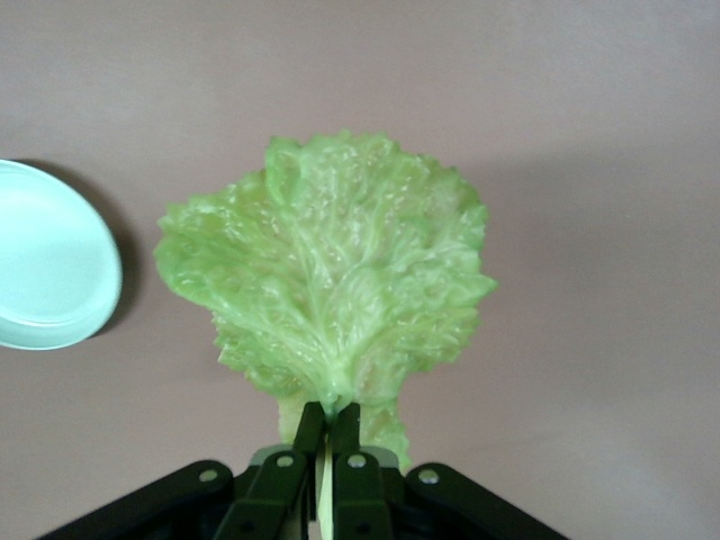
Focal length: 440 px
How far into the scene is the spot at pixel (x=195, y=69), counting from the camera (centimetres)?
Roughly 39.9 cm from the viewpoint.
How far back from the lens is the lettuce leaf seen at (x=332, y=280) (centimetres)?
It's about 14.9 cm away.
Let me know the depth of the spot at pixel (x=413, y=483). (in centimetres)
10.8 cm or so.
Could you figure out which of the spot at pixel (x=417, y=316) and the spot at pixel (x=689, y=177) is farther away?
The spot at pixel (x=689, y=177) is further.
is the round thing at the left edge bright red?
No, it's a pale aqua color.
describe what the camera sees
A black gripper at the bottom with a green lettuce leaf at its fingertips, over a plain grayish-pink surface with a pale aqua round dish partly in view on the left.
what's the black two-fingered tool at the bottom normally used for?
It's a gripper, used for grasping and holding objects.
